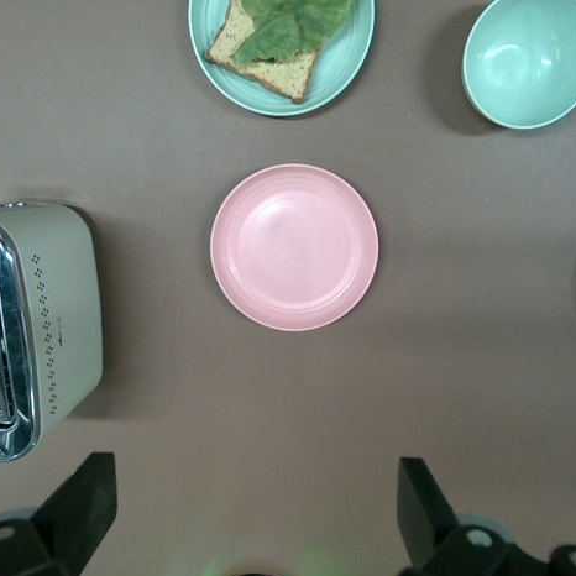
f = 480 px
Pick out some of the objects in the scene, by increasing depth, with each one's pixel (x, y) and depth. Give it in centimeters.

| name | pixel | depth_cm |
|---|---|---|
| green lettuce leaf | [283, 29] | 49.7 |
| bread slice | [291, 78] | 52.1 |
| turquoise plate | [343, 56] | 52.3 |
| pink plate | [294, 247] | 58.5 |

